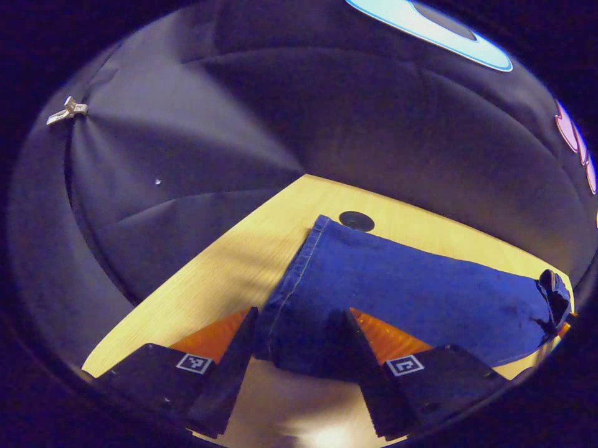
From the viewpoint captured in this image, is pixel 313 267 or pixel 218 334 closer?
pixel 218 334

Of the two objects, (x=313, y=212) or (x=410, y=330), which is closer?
(x=410, y=330)

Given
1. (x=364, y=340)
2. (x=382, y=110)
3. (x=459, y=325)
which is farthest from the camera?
(x=382, y=110)

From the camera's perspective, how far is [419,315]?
0.490 ft

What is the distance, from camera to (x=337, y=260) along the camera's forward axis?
0.20m

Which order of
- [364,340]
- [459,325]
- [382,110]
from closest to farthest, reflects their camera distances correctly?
[364,340], [459,325], [382,110]

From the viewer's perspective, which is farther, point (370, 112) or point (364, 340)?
point (370, 112)

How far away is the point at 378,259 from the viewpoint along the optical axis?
0.684 ft

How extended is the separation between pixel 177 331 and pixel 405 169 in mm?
389

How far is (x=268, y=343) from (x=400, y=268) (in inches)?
6.40

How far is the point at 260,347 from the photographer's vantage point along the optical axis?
0.12 metres

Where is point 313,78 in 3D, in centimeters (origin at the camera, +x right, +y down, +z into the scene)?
(1.9, -24.9, 22.4)

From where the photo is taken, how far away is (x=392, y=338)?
0.09 m

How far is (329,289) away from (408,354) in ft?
0.36

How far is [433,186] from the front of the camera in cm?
28.7

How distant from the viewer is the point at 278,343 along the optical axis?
0.403 feet

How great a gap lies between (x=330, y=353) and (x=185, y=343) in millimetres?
100

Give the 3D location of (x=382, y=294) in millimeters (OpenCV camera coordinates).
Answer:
(81, 77, 171)

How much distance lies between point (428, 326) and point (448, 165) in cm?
27.3

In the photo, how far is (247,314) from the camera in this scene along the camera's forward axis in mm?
124

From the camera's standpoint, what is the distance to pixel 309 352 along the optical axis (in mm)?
118

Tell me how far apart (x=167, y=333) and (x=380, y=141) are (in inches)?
14.99

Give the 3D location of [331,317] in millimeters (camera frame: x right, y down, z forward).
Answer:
(27, 88, 147)
